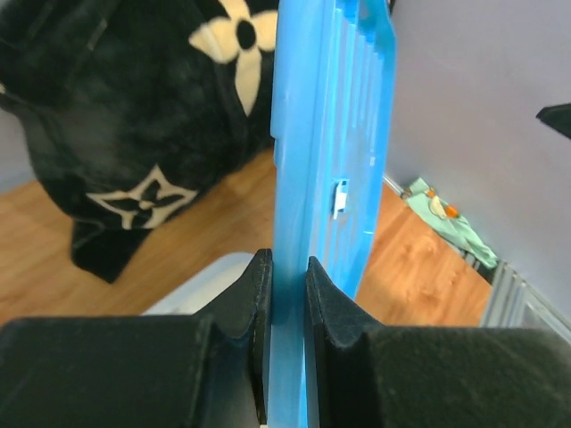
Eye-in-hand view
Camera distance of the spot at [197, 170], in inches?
18.4 in.
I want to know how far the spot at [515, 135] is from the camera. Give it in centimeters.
66.3 cm.
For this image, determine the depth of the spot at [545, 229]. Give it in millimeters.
727 mm.
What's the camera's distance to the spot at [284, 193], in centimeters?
12.8 cm.
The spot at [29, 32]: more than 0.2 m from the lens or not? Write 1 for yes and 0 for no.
1
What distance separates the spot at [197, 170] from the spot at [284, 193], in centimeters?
36.5 cm.
